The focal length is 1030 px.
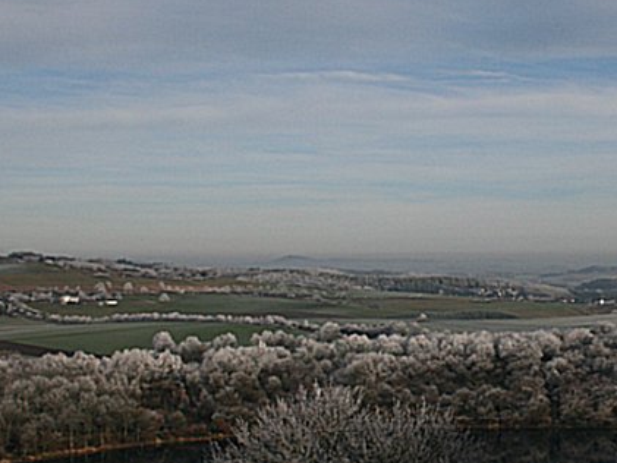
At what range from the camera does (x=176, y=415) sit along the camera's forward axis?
119ft

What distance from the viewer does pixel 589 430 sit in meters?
32.9

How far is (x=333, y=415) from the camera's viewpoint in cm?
1504

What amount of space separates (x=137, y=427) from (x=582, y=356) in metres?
15.9

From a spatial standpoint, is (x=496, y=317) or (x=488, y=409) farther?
(x=496, y=317)

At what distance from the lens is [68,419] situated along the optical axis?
33.5m

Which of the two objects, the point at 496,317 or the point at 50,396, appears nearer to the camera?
the point at 50,396

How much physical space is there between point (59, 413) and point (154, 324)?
13.4 metres

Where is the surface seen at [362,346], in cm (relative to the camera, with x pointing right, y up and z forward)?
(217, -458, 4066)

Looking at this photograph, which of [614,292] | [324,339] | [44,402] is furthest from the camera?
[614,292]

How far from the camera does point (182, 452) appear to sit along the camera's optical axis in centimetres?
3316

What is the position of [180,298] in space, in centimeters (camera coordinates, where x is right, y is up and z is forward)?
(-660, -355, 5517)

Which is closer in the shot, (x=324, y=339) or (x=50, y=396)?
(x=50, y=396)

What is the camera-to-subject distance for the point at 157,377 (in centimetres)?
3789

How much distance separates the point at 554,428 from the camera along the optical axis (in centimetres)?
3353

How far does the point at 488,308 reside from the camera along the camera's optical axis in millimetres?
50961

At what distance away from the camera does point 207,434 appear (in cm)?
3562

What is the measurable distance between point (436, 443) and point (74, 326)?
33453mm

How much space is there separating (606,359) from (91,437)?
17767mm

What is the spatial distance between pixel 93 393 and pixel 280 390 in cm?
634

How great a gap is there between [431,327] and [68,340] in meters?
15.4

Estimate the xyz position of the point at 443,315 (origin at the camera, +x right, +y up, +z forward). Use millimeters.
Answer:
(6646, -4165, 50066)

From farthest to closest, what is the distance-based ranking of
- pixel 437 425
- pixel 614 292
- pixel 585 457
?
1. pixel 614 292
2. pixel 585 457
3. pixel 437 425
